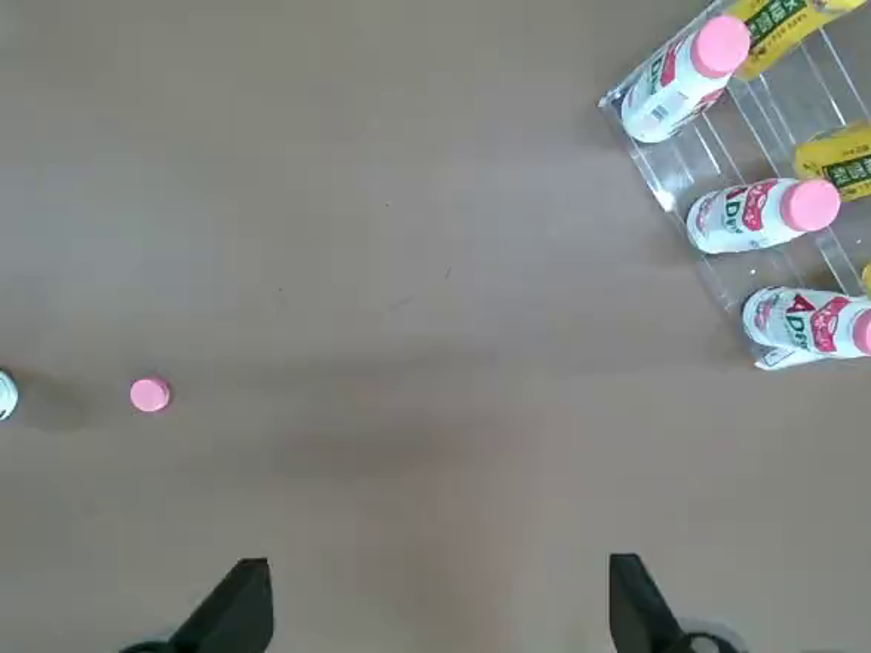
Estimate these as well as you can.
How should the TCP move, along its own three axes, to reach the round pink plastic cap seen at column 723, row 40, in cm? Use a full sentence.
18.9 cm to the right, 25.7 cm up and 29.7 cm forward to get there.
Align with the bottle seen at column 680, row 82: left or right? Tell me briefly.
Right!
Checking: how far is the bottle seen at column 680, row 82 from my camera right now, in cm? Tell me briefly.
46.1 cm from the camera.
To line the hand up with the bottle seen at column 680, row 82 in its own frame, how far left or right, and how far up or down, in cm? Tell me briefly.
It's 17.2 cm to the right and 24.1 cm up.
